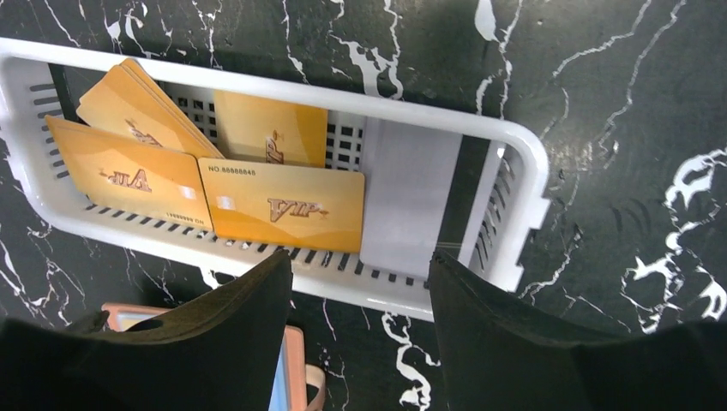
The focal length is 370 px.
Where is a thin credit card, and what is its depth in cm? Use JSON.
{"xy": [291, 205], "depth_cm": 19.9}
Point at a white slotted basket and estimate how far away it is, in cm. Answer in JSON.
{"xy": [332, 276], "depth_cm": 20.3}
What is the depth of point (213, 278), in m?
0.272
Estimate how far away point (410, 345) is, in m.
0.260
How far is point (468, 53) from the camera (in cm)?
17.1
